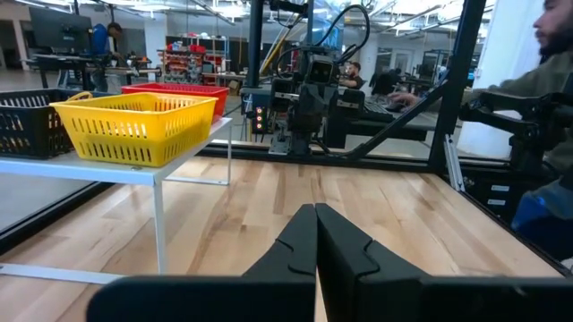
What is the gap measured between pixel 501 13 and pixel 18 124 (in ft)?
10.66

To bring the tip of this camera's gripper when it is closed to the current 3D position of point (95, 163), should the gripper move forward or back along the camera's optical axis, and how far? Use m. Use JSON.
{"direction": "forward", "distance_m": 0.178}

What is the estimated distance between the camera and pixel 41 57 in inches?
129.60

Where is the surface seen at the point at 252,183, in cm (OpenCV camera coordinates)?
(-7.9, 4.2, 62.1)

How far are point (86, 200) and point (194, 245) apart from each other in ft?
0.80

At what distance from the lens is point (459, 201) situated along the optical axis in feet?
1.98

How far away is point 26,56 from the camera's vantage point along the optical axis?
10.928ft

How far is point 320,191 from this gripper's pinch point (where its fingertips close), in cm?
49.7

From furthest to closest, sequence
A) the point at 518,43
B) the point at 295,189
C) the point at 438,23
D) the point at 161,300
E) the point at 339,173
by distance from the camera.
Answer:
the point at 438,23, the point at 518,43, the point at 339,173, the point at 295,189, the point at 161,300

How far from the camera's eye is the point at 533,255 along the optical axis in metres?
0.43

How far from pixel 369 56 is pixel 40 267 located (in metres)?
3.49

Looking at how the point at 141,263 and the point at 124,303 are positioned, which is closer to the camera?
the point at 124,303

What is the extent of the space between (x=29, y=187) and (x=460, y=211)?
77.6 cm

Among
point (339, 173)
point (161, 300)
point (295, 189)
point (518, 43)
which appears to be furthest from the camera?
point (518, 43)

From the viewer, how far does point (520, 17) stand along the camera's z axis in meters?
2.34

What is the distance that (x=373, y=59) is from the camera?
130.89 inches

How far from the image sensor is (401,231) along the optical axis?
0.47m

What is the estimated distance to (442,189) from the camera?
2.173 feet

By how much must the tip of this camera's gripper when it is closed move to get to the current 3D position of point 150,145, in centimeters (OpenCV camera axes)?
(-14.4, -3.7, 17.1)

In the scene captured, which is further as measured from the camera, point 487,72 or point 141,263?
point 487,72

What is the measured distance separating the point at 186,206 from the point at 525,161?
0.82m

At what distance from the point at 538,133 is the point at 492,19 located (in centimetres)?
245.3

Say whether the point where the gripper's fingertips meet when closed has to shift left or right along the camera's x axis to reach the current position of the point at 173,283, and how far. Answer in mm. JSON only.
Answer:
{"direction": "left", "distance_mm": 24}

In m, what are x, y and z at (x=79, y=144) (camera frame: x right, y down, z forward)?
(-0.207, -0.019, 0.283)

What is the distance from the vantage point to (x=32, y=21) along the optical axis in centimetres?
317.2

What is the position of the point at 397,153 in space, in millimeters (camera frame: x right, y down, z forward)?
(328, -32, 880)

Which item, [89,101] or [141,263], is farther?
[141,263]
